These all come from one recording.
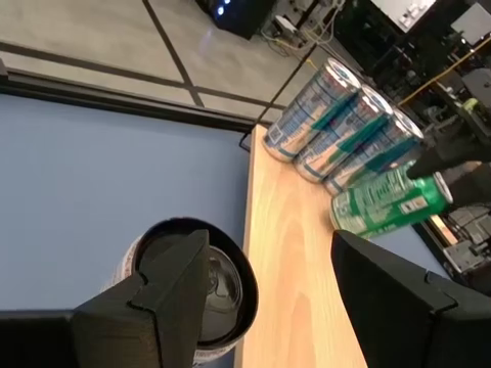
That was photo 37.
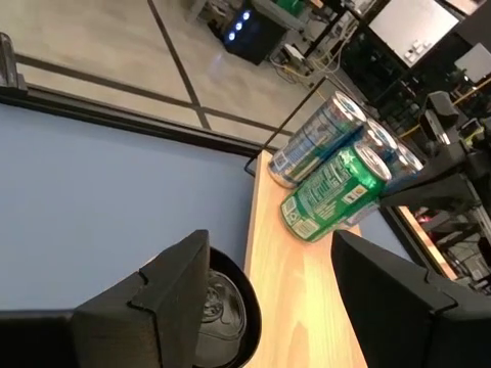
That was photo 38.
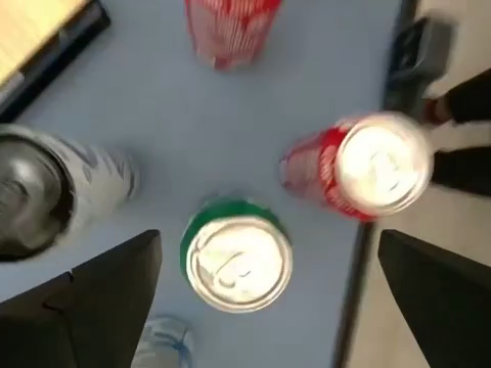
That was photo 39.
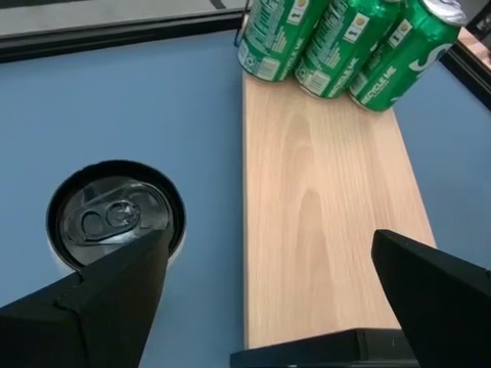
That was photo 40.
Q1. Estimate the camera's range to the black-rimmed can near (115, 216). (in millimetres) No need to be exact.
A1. 135 millimeters

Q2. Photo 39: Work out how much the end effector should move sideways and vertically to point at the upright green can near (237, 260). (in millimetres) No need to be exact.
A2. left by 12 millimeters and down by 39 millimeters

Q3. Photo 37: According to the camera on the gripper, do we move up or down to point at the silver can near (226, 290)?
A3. down

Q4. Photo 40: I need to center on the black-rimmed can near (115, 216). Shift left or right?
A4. left

